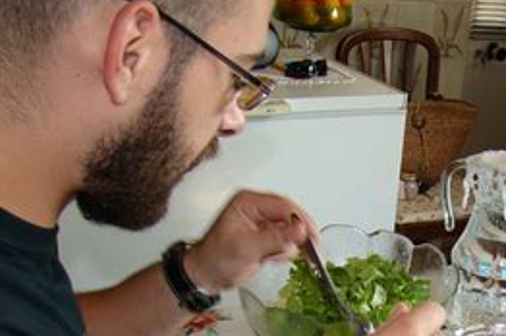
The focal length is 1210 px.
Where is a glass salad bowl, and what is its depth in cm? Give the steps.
Location: (356, 282)
Edges: (250, 325), (443, 253)
Size in pixels = sqrt((443 - 250)^2 + (325 - 253)^2) = 206 px
Actual size: about 25.3 cm
Depth = focal length * actual size / size in pixels = 1210 * 25.3 / 206 = 148.6 cm
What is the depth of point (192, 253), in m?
1.45
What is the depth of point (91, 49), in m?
1.05
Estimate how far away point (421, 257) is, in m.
1.64
